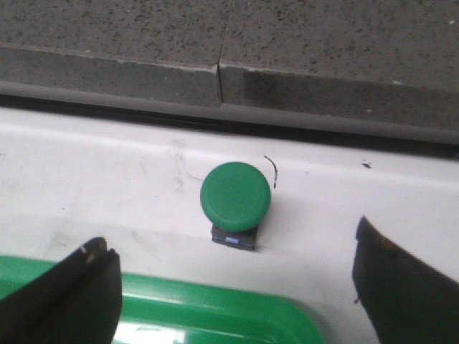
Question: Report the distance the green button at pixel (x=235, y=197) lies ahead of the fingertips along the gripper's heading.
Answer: Something like 2.8 in.

